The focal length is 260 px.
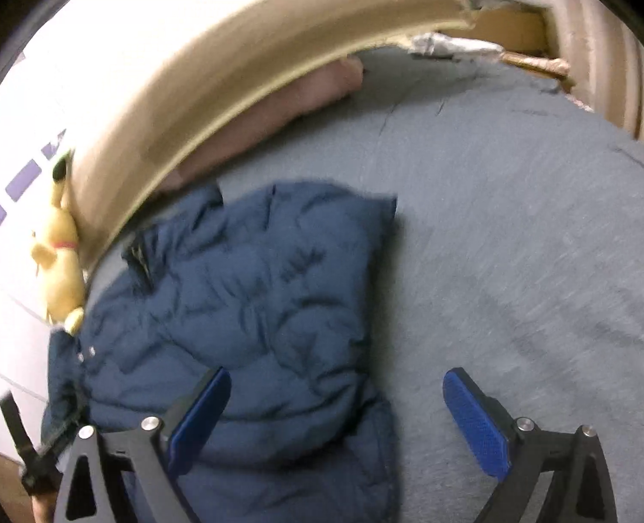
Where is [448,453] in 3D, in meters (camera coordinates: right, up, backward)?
(0.062, -0.094, -0.092)

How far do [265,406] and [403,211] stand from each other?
171 mm

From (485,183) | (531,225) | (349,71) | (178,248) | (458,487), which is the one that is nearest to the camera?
(458,487)

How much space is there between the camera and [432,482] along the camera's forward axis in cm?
8.6

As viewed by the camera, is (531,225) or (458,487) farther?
(531,225)

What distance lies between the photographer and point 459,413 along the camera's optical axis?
82 mm

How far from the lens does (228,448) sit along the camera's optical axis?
0.106m

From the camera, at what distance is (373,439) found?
110 mm

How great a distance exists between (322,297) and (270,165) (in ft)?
0.916

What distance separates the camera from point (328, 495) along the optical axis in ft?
0.318

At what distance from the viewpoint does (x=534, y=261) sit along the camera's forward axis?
13.1 cm

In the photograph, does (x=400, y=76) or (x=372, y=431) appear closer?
(x=372, y=431)

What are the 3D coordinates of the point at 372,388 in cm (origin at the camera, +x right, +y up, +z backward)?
(2.7, -6.8, -12.6)

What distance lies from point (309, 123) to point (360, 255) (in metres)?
0.357

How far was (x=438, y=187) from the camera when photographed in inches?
8.03

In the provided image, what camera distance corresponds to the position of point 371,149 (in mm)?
284

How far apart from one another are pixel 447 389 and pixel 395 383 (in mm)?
36

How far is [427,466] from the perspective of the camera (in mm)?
92

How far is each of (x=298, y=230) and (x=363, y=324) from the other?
8.6 centimetres

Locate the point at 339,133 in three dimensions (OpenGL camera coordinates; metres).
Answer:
(0.023, 0.186, -0.346)

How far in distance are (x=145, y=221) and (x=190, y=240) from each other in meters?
0.331

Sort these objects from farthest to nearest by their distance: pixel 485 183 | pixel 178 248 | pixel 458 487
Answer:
pixel 178 248, pixel 485 183, pixel 458 487

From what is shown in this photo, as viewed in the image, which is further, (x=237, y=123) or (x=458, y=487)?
(x=237, y=123)
